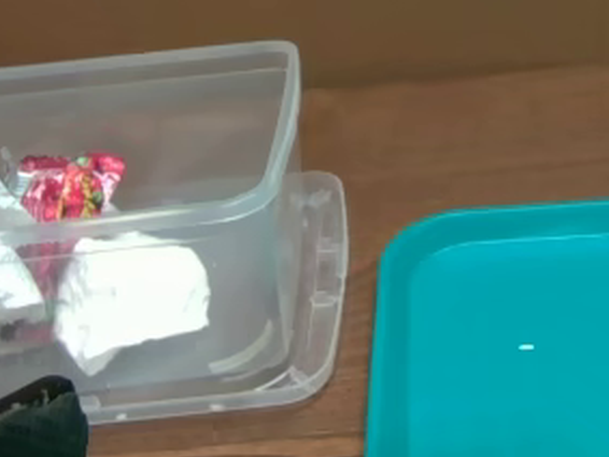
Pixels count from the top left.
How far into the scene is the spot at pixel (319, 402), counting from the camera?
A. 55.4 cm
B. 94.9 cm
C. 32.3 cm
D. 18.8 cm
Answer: C
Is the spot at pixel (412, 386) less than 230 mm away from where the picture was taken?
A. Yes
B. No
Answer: B
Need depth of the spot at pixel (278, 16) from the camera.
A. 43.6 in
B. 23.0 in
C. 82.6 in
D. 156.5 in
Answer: B
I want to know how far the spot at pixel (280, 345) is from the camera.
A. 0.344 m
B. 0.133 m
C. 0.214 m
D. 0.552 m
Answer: A
